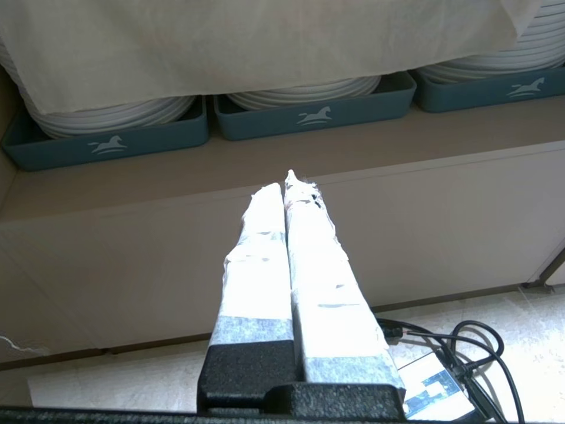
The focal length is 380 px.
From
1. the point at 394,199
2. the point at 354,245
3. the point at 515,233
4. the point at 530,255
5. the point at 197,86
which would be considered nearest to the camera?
the point at 197,86

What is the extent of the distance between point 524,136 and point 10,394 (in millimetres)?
917

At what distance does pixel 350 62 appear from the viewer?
43.8cm

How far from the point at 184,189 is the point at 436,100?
341 millimetres

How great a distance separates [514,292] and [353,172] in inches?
21.40

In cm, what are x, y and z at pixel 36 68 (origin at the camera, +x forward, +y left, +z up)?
(37.9, 26.1, 15.3)

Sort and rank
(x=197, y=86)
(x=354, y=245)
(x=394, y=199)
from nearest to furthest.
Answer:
(x=197, y=86)
(x=394, y=199)
(x=354, y=245)

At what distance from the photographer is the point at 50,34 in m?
0.357

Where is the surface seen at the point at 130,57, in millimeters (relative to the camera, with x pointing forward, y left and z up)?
(388, 162, 164)

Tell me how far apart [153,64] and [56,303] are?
1.229 feet

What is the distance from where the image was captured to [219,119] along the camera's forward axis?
1.534 ft

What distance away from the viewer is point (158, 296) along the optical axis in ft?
1.832

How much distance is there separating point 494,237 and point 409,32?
1.164 ft

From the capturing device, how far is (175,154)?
474mm

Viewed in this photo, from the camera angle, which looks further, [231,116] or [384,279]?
[384,279]

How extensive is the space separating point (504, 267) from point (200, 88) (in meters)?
0.598

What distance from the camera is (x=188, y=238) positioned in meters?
0.476

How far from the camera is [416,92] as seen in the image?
51.5 cm

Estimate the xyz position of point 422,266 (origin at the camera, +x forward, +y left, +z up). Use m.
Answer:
(0.634, -0.229, -0.090)

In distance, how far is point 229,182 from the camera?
43.8 cm

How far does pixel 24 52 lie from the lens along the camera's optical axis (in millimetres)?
366

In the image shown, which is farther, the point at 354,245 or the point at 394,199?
the point at 354,245

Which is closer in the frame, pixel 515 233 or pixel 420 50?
pixel 420 50
